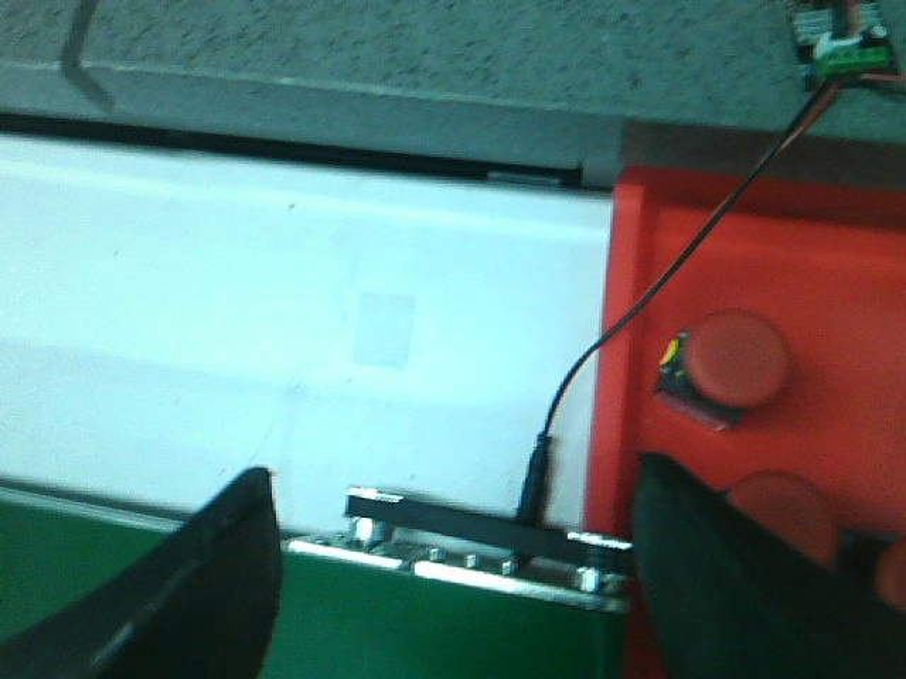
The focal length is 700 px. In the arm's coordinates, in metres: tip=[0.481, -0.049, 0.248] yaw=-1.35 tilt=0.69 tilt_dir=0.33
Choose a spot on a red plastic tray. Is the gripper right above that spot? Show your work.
Red plastic tray: pixel (835, 270)
Where the gripper would land: (504, 539)
Gap right in the image ≈ 0.159 m
Gap up in the image ≈ 0.121 m
Image right, in the arm's axes = (cos(yaw), sin(yaw)) = (cos(-1.35), sin(-1.35)) = (0.219, -0.976)
Image up, in the arm's axes = (-sin(yaw), cos(yaw)) = (0.976, 0.219)
Move = gap right × image right + gap up × image up = 0.159 × (0.219, -0.976) + 0.121 × (0.976, 0.219) = (0.153, -0.129) m
Target = tip + move = (0.481, -0.049) + (0.153, -0.129) = (0.634, -0.178) m
Distance to move = √(0.153² + (-0.129)²) = 0.200 m
Lined up (within 0.02 m)? 0.200 ≥ 0.02, so no
